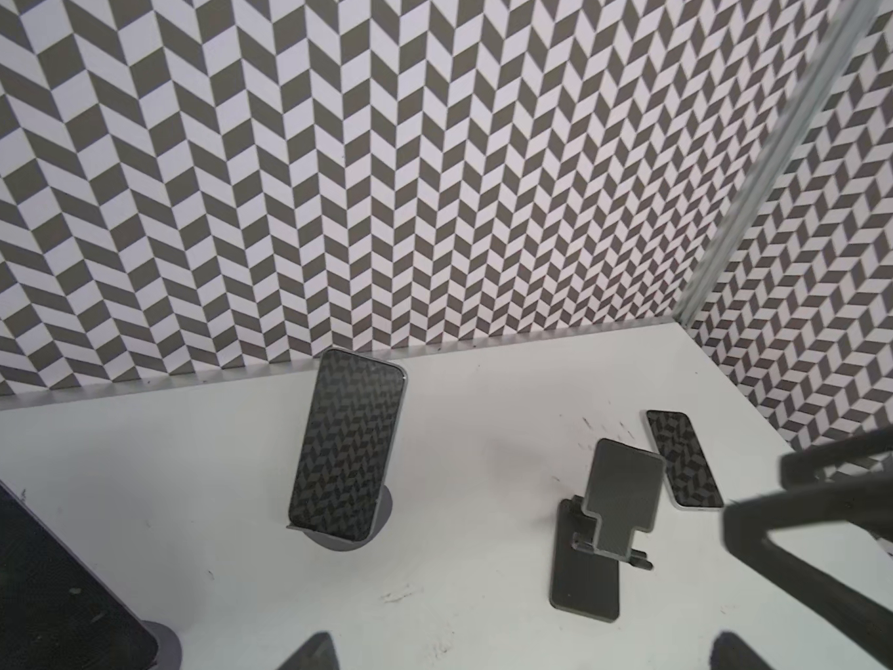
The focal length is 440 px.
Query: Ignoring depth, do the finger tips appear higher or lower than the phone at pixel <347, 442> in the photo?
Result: lower
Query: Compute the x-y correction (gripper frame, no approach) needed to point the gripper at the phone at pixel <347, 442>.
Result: 5.3 in left, 4.9 in down
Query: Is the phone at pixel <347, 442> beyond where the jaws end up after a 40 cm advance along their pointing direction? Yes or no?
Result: no
